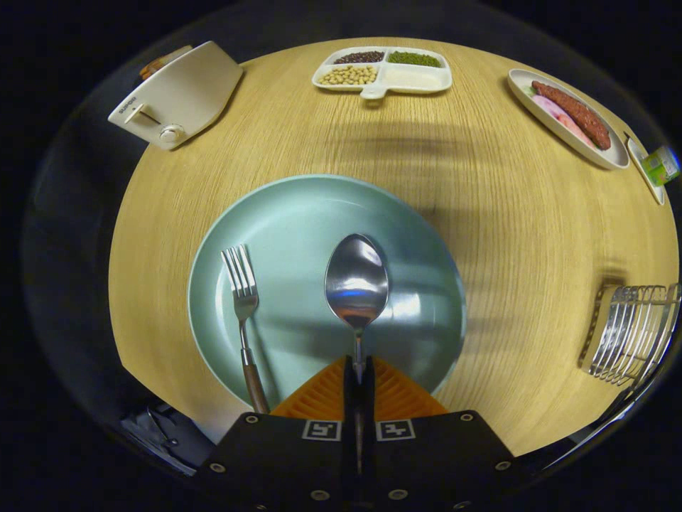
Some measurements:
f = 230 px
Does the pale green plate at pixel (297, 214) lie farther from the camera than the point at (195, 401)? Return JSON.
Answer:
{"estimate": false}
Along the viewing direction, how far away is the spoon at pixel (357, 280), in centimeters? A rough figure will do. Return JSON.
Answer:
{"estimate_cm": 15}
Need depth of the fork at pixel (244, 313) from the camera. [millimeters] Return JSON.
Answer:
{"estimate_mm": 174}
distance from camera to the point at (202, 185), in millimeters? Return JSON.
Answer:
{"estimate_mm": 235}
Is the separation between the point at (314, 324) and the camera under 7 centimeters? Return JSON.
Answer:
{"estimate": false}
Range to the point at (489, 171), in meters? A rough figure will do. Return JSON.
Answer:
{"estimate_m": 0.16}
